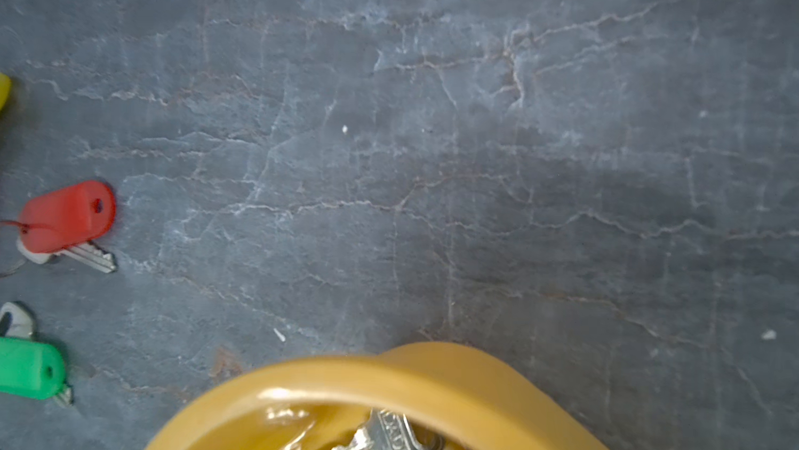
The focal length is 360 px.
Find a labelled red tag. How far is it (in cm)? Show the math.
Position in the image: (68, 216)
Endpoints: (59, 190), (76, 244)
Span in pixels = √((76 - 59)² + (244 - 190)²) = 57 px
Actual span ≈ 2.3 cm
Distance from the camera = focal length · actual span / span in pixels = 360 · 2.3 / 57 = 14.5 cm
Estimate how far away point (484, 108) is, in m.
0.112
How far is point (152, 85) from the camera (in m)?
0.141
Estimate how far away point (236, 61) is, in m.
0.132
